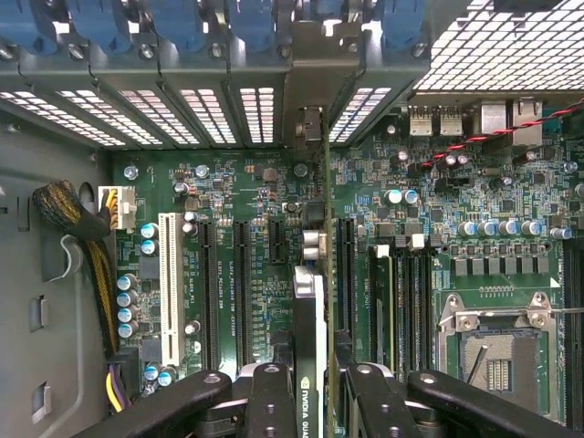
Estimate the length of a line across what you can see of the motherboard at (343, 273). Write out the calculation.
True size ≈ 27.7 cm
Edge pixels: (119, 273), (566, 273)
Size in pixels = 566 − 119 = 447 px
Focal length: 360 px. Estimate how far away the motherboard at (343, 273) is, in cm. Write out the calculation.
Distance from the camera = focal length × true size ÷ size in pixels = 360 × 27.7 ÷ 447 = 22.3 cm
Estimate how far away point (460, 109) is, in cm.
20.4
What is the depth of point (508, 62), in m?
0.152
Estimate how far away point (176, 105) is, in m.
0.136
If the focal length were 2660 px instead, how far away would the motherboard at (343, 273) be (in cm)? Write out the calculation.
Distance from the camera = focal length × true size ÷ size in pixels = 2660 × 27.7 ÷ 447 = 164.8 cm
